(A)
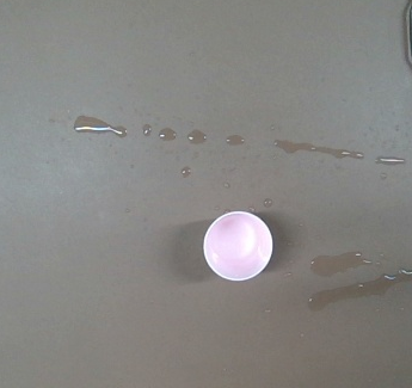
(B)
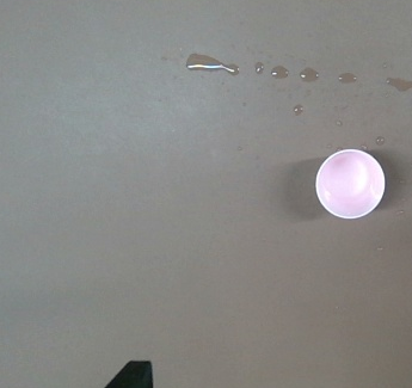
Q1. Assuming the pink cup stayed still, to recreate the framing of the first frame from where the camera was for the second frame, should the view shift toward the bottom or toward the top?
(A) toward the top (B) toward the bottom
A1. A

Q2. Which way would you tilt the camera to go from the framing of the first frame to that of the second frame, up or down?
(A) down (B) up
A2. A

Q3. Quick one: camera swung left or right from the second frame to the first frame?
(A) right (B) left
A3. A

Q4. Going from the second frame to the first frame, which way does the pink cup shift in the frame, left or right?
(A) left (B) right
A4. A

